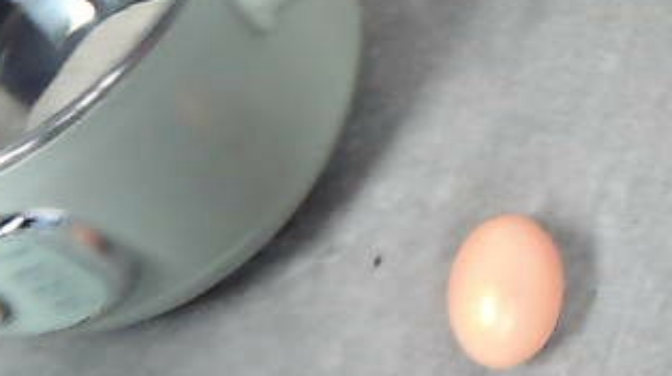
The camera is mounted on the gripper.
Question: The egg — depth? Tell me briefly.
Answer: That's 34 centimeters.

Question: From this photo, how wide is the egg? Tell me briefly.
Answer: Maybe 4 centimeters.

